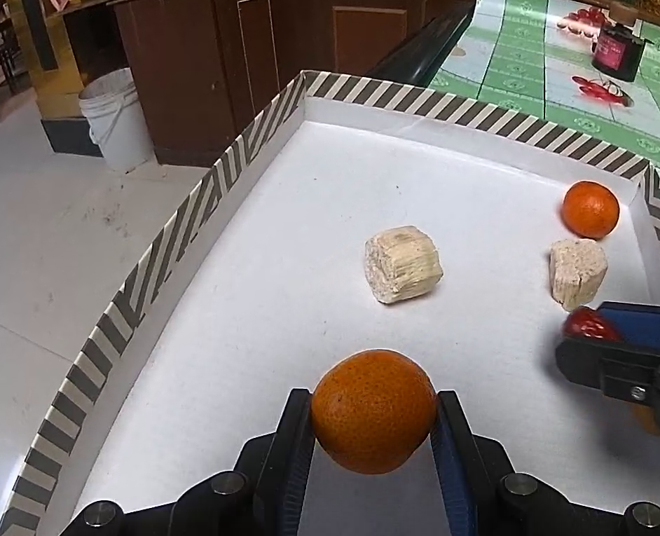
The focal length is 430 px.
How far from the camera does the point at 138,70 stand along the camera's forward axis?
52.69 inches

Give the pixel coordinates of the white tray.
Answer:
(411, 181)

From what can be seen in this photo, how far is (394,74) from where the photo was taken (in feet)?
1.13

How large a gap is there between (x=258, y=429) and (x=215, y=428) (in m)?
0.02

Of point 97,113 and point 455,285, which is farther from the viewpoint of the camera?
point 97,113

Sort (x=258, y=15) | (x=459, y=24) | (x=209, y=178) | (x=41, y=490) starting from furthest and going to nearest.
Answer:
(x=258, y=15)
(x=459, y=24)
(x=209, y=178)
(x=41, y=490)

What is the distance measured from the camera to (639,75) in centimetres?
40.7

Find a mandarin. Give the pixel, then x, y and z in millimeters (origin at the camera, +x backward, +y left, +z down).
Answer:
(373, 410), at (-100, -10, 34)

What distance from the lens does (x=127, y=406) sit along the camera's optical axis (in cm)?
14.5

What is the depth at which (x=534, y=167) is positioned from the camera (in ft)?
0.77

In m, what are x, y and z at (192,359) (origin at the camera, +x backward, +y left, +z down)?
(-0.159, 0.054, 0.035)

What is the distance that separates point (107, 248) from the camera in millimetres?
1359

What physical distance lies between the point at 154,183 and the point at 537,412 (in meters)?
1.67

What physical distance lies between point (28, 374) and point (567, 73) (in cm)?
143.8

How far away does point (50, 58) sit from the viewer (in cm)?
147.5

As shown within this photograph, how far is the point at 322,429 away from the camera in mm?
104

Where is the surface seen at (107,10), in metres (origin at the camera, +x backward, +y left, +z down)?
(-1.432, 0.975, -1.114)

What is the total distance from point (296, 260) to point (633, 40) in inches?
18.12

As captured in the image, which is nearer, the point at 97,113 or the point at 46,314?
the point at 46,314
